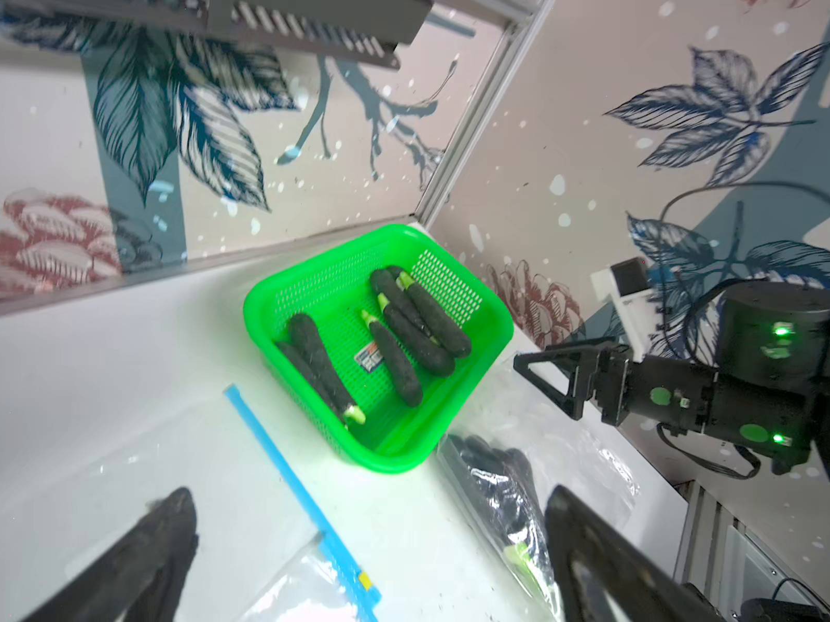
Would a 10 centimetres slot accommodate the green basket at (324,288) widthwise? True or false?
False

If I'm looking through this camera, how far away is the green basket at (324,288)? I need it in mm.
About 520 millimetres

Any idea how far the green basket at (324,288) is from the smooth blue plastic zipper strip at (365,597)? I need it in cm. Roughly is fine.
About 35 centimetres

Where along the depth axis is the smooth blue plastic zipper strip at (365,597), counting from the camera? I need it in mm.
About 346 millimetres

